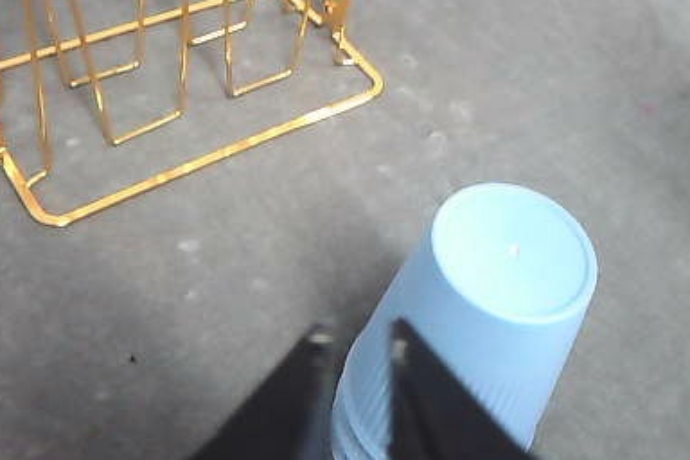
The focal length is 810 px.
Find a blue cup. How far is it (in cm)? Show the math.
Location: (496, 284)
Edges: (378, 303), (544, 407)
Span in the image = sqrt((544 - 378)^2 + (407 - 303)^2) = 196 px
Physical span: about 7.3 cm
Distance = focal length * physical span / span in the image = 810 * 7.3 / 196 = 30.2 cm
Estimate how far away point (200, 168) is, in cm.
46.3
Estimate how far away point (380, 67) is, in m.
0.547
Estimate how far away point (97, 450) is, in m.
0.349
